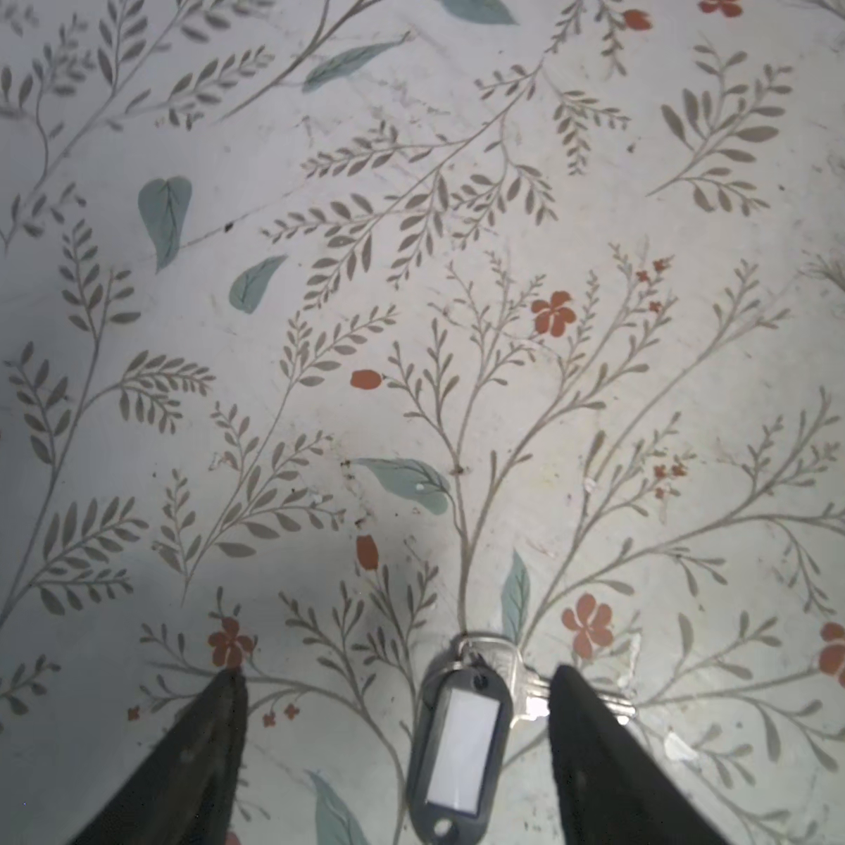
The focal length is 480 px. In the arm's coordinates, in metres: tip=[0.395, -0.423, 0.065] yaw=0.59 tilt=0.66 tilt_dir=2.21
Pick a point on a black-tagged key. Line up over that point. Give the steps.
Black-tagged key: pixel (457, 744)
Where the gripper would land: (396, 639)
Gap right in the picture ≈ 0.017 m
Gap up in the picture ≈ -0.026 m
Picture right, in the arm's axes = (cos(yaw), sin(yaw)) = (cos(0.59), sin(0.59)) = (0.831, 0.556)
Picture up, in the arm's axes = (-sin(yaw), cos(yaw)) = (-0.556, 0.831)
Move = gap right × picture right + gap up × picture up = 0.017 × (0.831, 0.556) + (-0.026) × (-0.556, 0.831) = (0.029, -0.012) m
Goal = tip + move = (0.395, -0.423) + (0.029, -0.012) = (0.424, -0.435) m
Length of the move = √(0.029² + (-0.012)²) = 0.031 m
Already lined up (within 0.02 m)? 0.031 ≥ 0.02, so no
